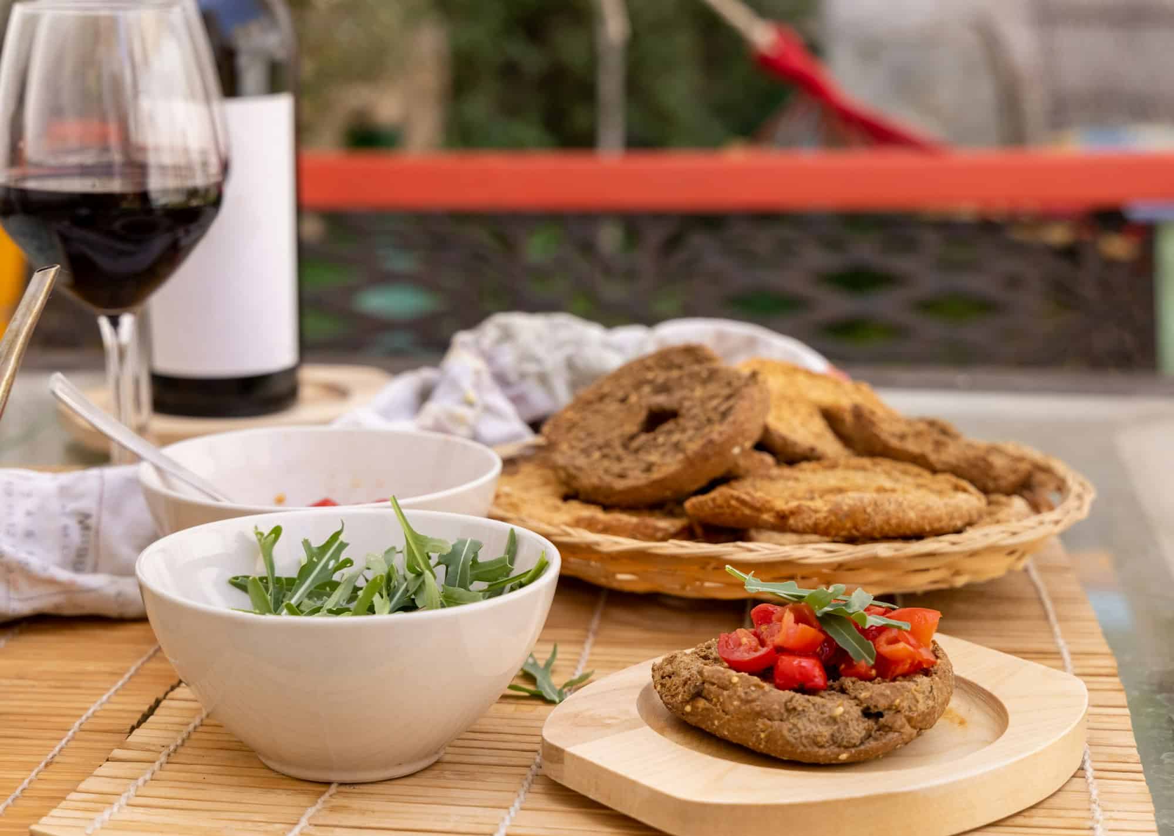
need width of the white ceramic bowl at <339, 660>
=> 12.3 centimeters
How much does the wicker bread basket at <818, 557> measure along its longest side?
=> 24.1 centimeters
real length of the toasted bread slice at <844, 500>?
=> 12.4 centimeters
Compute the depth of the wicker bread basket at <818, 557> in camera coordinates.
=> 83.0 centimeters
